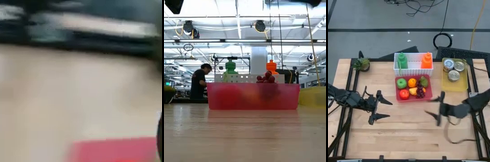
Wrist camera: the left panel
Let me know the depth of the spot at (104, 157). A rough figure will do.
Approx. 36 cm
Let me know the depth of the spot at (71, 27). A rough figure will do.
Approx. 73 cm
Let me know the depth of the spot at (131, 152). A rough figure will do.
Approx. 38 cm
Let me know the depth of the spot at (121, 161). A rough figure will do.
Approx. 37 cm
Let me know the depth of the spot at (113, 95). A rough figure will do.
Approx. 60 cm
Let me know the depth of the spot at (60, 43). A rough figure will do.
Approx. 68 cm
